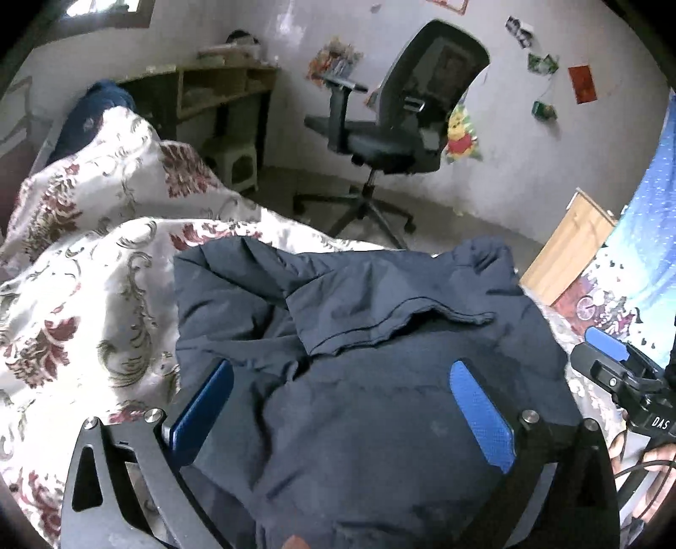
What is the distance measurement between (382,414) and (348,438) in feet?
0.097

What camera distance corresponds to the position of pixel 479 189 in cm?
166.7

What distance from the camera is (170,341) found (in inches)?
9.48

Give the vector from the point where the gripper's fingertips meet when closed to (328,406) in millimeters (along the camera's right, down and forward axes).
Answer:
(-9, 55, 46)

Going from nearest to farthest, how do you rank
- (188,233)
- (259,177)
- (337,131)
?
(188,233)
(337,131)
(259,177)

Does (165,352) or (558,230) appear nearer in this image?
(165,352)

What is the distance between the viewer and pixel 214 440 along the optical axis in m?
0.153

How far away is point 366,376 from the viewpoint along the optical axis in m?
0.193

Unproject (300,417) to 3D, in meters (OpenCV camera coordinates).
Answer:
(-0.030, 0.100, 0.175)

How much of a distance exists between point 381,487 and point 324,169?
1781 mm

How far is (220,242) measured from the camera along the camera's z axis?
0.275m

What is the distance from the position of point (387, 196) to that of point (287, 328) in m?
1.567

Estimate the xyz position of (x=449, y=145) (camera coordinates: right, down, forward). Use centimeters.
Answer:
(74.0, -94.3, 145.7)

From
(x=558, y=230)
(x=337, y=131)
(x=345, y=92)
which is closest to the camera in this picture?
(x=345, y=92)

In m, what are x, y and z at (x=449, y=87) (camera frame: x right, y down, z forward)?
(0.390, -0.704, 0.662)

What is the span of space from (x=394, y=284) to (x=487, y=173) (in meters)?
1.854

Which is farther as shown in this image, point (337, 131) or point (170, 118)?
point (337, 131)

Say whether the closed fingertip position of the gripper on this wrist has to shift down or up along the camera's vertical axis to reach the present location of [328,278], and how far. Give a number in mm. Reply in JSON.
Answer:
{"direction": "up", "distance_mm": 42}

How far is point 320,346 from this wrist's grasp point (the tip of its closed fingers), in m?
0.107

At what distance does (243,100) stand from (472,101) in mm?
1468

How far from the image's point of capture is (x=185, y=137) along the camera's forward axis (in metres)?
1.030

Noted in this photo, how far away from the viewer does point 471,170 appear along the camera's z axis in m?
1.568

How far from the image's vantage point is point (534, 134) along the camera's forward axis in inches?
49.41

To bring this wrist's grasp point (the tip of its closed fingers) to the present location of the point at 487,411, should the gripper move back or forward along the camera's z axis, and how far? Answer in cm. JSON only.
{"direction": "back", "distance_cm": 5.9}

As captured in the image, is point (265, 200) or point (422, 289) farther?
point (265, 200)

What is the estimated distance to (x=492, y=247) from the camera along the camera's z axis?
37.9cm

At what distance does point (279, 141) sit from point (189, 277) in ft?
5.150
